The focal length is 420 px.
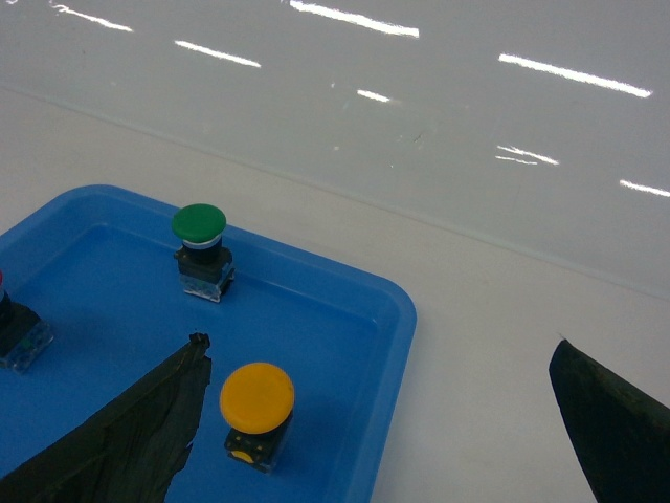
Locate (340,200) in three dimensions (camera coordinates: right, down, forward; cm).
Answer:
(0.0, -6.8, 46.7)

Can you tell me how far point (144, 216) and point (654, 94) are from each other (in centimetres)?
47.4

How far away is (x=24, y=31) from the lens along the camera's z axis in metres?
0.526

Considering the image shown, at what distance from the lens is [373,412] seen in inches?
10.49

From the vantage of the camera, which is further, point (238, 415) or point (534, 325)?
point (534, 325)

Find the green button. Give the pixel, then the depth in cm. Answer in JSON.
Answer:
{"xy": [201, 250], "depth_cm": 30.1}

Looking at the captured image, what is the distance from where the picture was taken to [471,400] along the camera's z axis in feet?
1.038

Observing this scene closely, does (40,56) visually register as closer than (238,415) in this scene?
No

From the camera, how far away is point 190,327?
1.063ft

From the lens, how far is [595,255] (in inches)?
17.43

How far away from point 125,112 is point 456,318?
469 mm

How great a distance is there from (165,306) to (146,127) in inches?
11.69

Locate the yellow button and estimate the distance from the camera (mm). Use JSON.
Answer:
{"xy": [257, 412], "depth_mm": 210}

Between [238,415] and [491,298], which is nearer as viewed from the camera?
[238,415]

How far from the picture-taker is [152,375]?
84 mm

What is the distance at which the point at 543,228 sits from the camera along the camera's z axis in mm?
446

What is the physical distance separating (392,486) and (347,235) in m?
0.236

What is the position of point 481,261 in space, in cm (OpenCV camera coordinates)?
(14.4, 0.0, 42.8)

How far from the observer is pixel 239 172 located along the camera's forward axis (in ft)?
1.574
